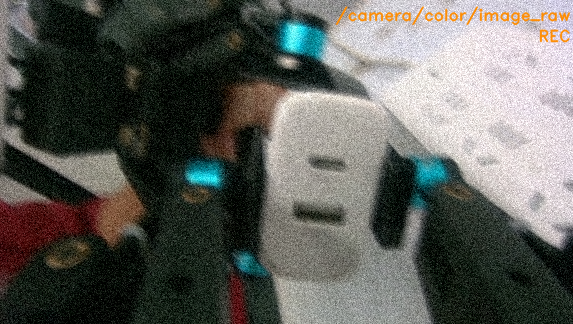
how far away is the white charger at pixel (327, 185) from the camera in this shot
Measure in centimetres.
8.6

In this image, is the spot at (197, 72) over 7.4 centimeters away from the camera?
Yes.

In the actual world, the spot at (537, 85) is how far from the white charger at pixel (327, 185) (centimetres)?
13.3

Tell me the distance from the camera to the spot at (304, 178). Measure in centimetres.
8.6

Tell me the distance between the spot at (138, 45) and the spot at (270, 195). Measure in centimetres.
11.7

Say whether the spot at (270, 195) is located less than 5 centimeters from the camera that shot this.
No.

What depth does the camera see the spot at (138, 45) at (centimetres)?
14.9

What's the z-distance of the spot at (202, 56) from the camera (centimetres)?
11.9

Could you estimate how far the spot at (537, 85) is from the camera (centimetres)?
14.4

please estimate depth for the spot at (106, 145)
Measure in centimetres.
13.9

